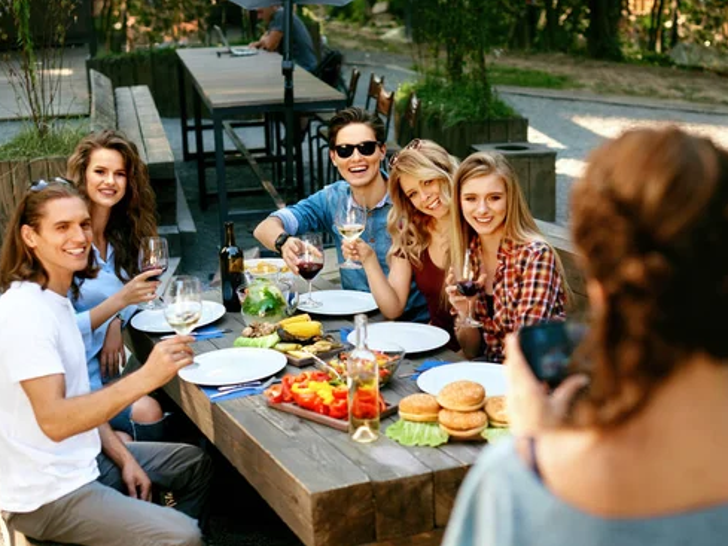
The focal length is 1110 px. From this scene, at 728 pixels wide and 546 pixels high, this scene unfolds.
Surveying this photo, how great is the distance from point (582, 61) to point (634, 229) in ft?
55.6

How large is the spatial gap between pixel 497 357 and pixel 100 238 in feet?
5.55

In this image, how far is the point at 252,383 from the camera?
3397 millimetres

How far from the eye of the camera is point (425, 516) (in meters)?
2.69

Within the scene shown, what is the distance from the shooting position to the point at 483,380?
323cm

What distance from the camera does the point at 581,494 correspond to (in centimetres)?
133

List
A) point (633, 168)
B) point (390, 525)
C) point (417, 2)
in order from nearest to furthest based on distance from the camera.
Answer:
point (633, 168)
point (390, 525)
point (417, 2)

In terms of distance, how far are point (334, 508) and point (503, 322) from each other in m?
1.26

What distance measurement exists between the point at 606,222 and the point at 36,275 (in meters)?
2.20

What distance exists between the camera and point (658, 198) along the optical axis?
49.7 inches

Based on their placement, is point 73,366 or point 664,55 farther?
point 664,55

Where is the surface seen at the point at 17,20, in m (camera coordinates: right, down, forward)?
(-2.26, -1.65, 7.34)

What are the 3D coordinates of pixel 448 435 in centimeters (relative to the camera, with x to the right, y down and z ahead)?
(22, 42, 287)

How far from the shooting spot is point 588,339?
1336mm

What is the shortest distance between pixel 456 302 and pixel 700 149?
2.37 meters

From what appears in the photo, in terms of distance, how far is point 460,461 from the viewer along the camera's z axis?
8.95 feet

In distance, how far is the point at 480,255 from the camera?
3843mm

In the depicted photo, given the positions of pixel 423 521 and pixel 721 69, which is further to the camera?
pixel 721 69

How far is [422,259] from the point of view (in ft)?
13.8

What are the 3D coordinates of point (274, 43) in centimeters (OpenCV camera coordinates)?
(-91, -233, 1139)

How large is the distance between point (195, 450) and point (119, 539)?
0.67m

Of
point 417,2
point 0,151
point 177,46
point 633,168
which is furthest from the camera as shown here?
point 177,46

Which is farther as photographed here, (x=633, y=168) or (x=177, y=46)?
(x=177, y=46)
